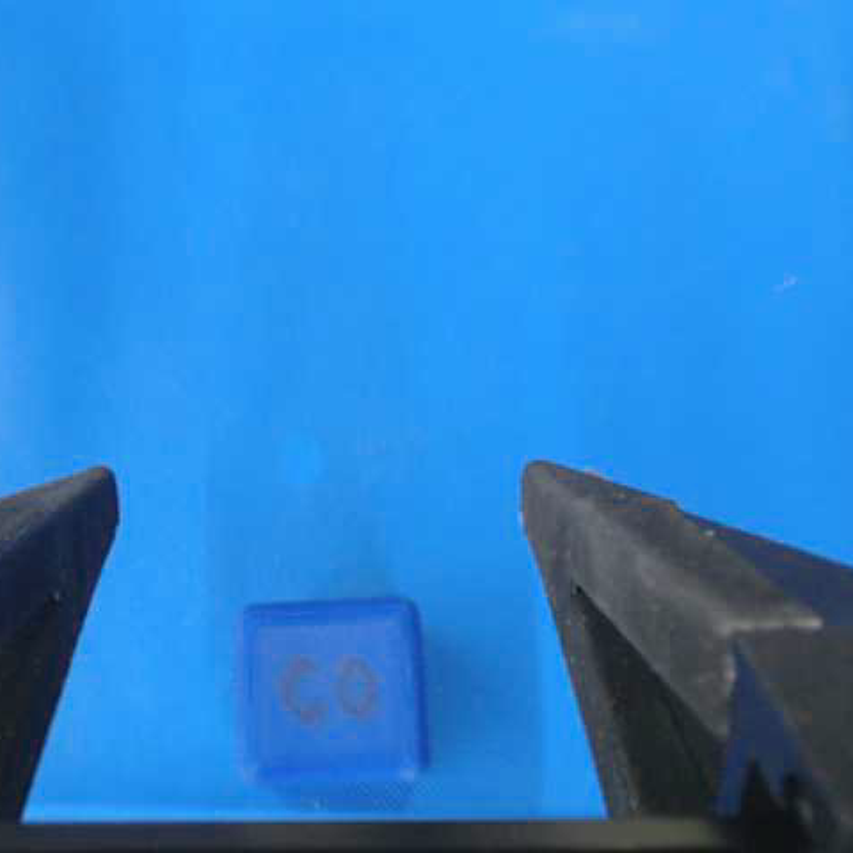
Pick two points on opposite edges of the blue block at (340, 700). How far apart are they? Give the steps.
Physical span ≈ 3.4 cm
Endpoints: (243, 705), (424, 697)
Span in pixels = √((424 − 243)² + (705 − 697)²) = 181 px
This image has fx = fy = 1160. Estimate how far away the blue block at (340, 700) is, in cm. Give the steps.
Distance = focal length × physical span / span in pixels = 1160 × 3.4 / 181 = 21.8 cm
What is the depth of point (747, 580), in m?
0.104
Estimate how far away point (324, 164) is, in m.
0.322
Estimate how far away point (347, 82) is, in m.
0.329
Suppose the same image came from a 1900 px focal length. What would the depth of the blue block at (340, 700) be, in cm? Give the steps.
Distance = focal length × physical span / span in pixels = 1900 × 3.4 / 181 = 35.7 cm
